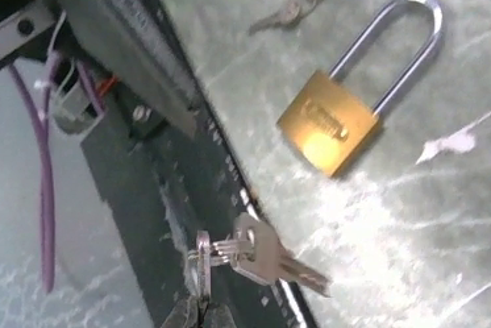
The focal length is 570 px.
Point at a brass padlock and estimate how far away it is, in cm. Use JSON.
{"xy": [328, 121], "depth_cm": 35.0}
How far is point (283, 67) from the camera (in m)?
0.391
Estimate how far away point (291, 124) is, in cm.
36.7
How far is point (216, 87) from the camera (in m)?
0.425
